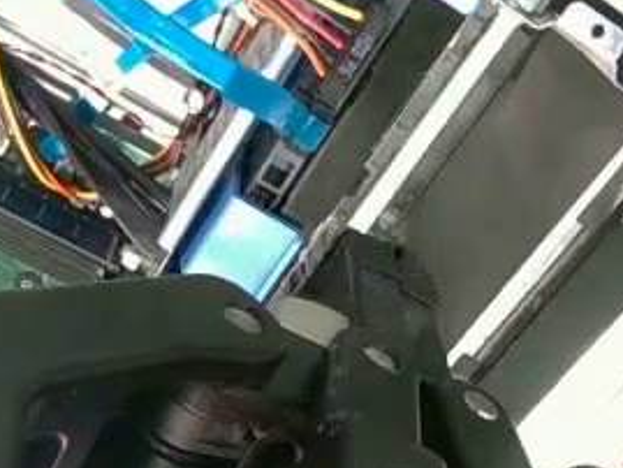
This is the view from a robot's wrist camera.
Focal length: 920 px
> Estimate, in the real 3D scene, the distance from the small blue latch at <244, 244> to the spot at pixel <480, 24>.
About 78 millimetres.
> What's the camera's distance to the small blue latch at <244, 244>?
About 238 millimetres.
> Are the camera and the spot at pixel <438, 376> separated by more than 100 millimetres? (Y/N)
Y.
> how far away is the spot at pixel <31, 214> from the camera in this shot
About 366 millimetres.
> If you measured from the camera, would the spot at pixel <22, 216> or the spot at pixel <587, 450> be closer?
The spot at pixel <22, 216>.
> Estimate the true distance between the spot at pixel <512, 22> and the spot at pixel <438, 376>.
About 111 millimetres.
